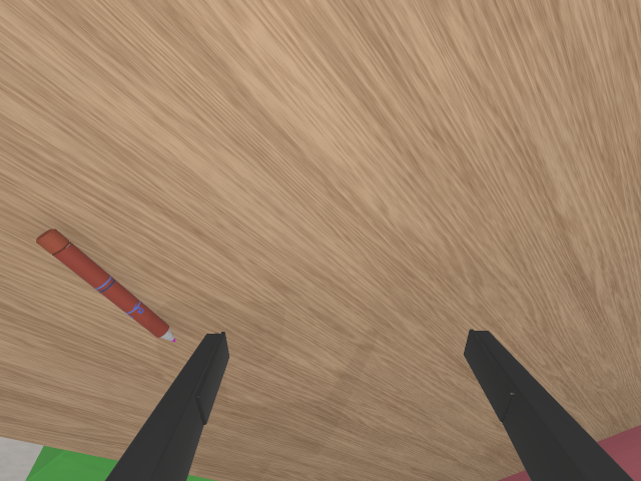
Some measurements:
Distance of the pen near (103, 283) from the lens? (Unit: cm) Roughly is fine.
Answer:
Roughly 17 cm.
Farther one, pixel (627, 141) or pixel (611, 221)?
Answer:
The more distant is pixel (611, 221).
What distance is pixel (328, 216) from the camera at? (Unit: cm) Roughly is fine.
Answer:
The camera is 17 cm from pixel (328, 216).
